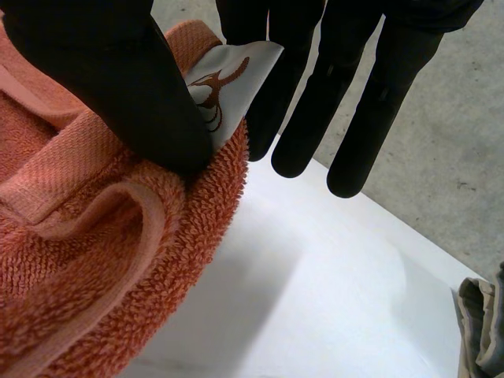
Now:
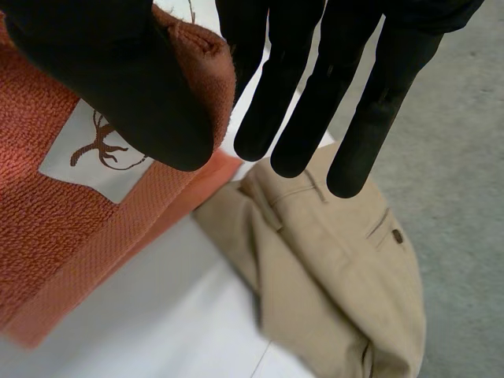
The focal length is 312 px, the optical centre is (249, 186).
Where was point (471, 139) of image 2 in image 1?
out of view
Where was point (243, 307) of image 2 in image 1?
out of view
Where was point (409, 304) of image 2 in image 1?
out of view
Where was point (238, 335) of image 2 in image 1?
out of view
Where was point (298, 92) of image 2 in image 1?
[376, 203]
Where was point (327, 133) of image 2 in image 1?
[424, 237]
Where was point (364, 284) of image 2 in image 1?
out of view
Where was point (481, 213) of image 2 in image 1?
out of view
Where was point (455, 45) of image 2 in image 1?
out of view
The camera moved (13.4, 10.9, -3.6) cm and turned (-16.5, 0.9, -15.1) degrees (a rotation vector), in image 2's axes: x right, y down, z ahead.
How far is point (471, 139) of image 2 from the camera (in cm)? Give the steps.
Same point in image 1: out of view, so can't triangulate
Depth by eye ≈ 49.8 cm
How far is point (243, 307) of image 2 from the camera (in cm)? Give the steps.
Same point in image 1: out of view, so can't triangulate
Depth by eye ≈ 22.0 cm
